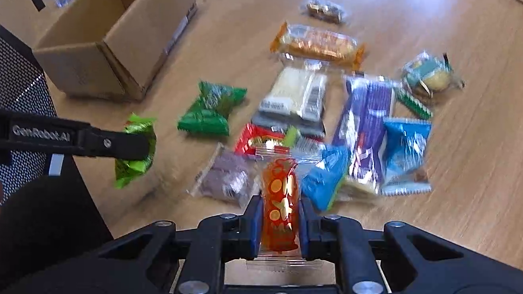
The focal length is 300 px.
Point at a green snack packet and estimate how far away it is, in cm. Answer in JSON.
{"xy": [210, 111], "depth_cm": 28.0}
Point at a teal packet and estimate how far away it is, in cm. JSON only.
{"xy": [406, 177], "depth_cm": 23.7}
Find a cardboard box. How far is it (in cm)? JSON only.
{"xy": [106, 48], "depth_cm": 25.9}
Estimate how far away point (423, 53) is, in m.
0.332
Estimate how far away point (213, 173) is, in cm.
25.5
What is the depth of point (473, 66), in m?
0.314
